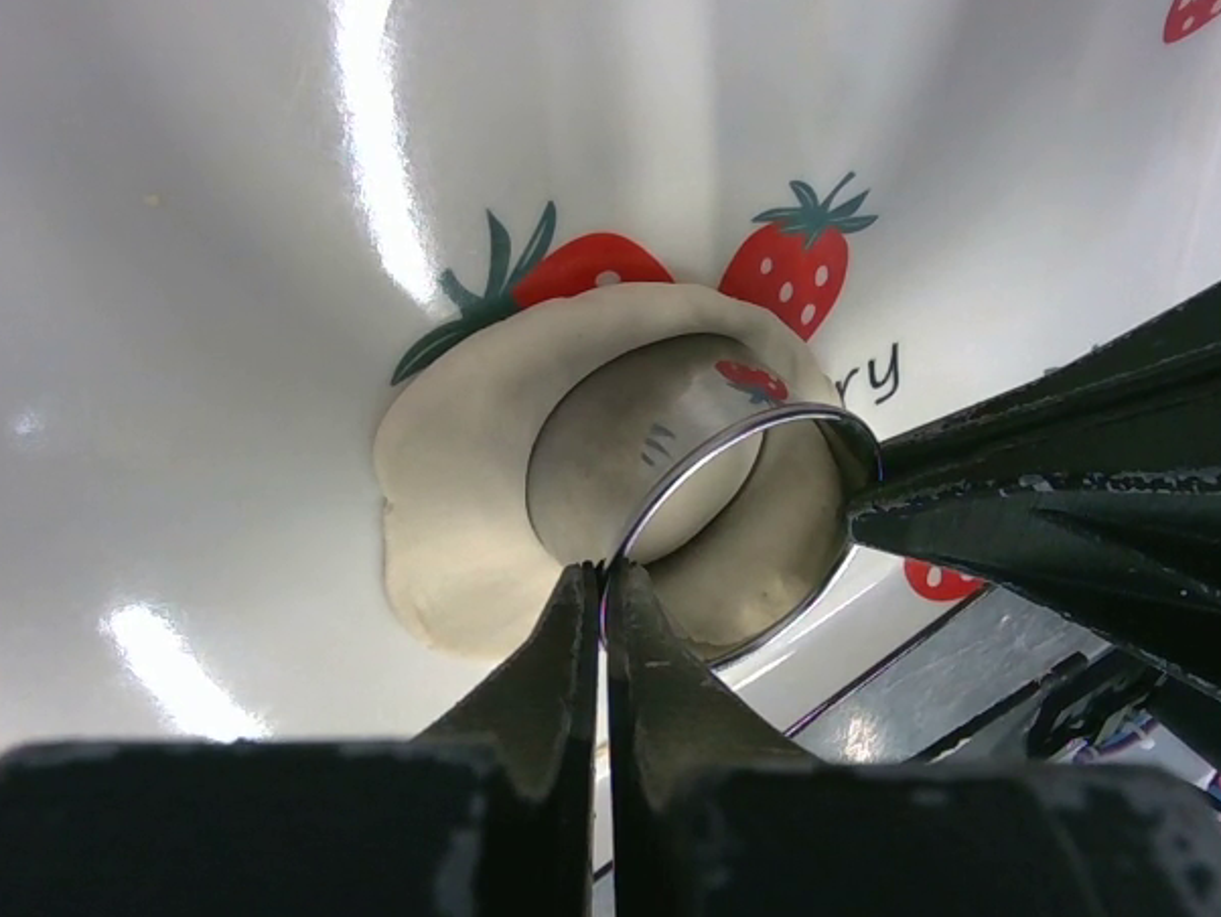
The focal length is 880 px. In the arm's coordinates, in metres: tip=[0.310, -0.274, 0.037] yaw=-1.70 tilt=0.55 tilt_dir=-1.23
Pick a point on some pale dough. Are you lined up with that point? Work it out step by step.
Pale dough: at (473, 571)
Going straight down, the gripper lands at: (563, 528)
Gap right in the image ≈ -0.014 m
Gap up in the image ≈ -0.014 m
Image right, in the arm's axes = (cos(yaw), sin(yaw)) = (cos(-1.70), sin(-1.70)) = (-0.129, -0.992)
Image up, in the arm's axes = (-sin(yaw), cos(yaw)) = (0.992, -0.129)
Move = gap right × image right + gap up × image up = -0.014 × (-0.129, -0.992) + (-0.014) × (0.992, -0.129) = (-0.012, 0.016) m
New position = tip + move = (0.310, -0.274) + (-0.012, 0.016) = (0.298, -0.258) m
Length of the move = √((-0.012)² + 0.016²) = 0.02000 m
Lined up (within 0.02 m)? 0.02000 ≥ 0.02, so no
